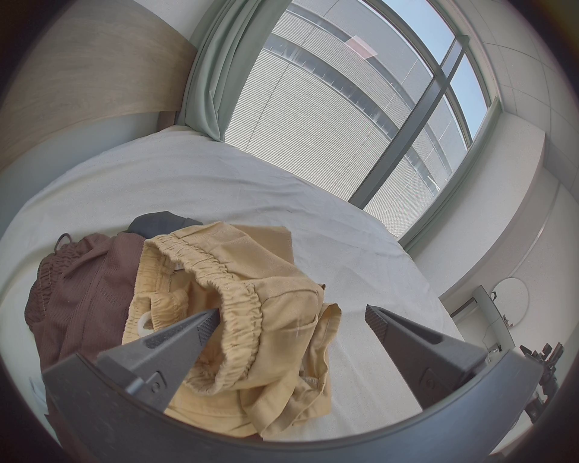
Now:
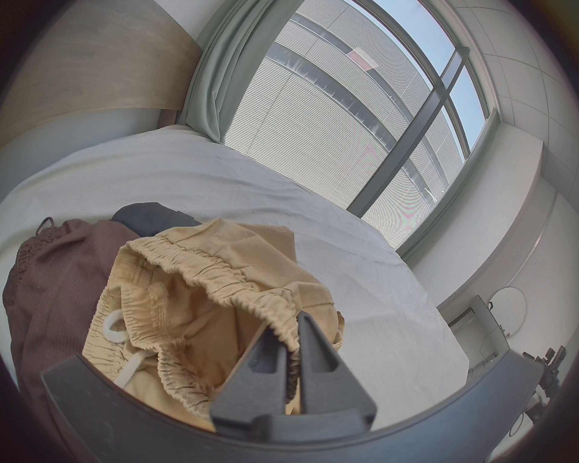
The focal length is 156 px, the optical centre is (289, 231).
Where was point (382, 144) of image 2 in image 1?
[384, 132]
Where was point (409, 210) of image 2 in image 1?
[413, 198]
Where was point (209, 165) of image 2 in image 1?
[211, 165]
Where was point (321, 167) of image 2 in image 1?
[322, 159]
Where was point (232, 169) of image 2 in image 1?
[234, 168]
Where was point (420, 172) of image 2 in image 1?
[423, 160]
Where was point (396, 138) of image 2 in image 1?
[398, 126]
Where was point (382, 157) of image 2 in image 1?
[384, 145]
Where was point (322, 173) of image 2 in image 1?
[324, 164]
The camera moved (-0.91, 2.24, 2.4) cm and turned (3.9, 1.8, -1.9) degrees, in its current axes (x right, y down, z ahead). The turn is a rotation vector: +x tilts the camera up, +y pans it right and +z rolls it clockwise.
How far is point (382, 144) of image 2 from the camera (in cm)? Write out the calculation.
Match in image 1: (384, 132)
Lens distortion: too large to triangulate
Depth by eye ~ 114.7 cm
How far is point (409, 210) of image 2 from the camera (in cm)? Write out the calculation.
Match in image 1: (413, 198)
Lens distortion: too large to triangulate
Depth by eye ~ 149.0 cm
